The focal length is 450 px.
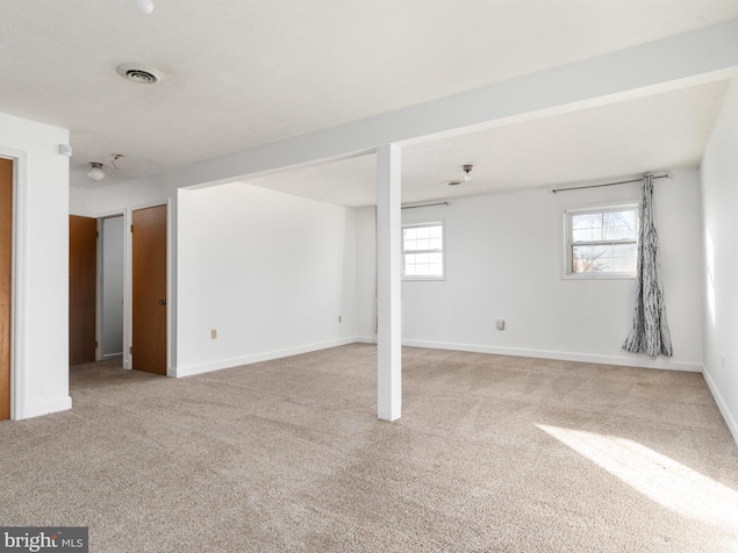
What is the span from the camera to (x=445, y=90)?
10.1ft

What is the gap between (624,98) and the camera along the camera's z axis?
103 inches

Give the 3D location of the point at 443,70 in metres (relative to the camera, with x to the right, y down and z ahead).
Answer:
(0.46, -1.29, 2.78)

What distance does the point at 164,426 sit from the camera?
130 inches

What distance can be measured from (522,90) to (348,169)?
98.1 inches

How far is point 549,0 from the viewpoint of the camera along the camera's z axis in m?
2.09

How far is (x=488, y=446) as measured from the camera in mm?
2916

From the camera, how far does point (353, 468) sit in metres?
2.57

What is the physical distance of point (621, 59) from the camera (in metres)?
2.54

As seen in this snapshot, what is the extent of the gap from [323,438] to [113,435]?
149 cm

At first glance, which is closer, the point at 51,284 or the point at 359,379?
the point at 51,284

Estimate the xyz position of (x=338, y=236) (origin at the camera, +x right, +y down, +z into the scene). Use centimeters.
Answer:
(-51, -68, 755)

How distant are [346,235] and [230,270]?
258cm

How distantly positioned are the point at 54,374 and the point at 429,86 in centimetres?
378

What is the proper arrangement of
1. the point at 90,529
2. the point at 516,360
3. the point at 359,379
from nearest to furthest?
the point at 90,529 < the point at 359,379 < the point at 516,360

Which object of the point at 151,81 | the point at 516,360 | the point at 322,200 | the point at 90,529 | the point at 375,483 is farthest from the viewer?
the point at 322,200

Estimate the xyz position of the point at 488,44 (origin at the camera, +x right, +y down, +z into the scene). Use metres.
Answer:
(0.67, -1.29, 2.48)

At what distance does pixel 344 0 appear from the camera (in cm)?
211

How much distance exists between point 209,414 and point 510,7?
11.3ft

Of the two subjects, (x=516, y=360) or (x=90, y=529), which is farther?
(x=516, y=360)

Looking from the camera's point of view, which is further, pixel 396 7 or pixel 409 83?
pixel 409 83

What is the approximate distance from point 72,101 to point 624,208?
19.5ft

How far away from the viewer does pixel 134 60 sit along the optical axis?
8.71 feet
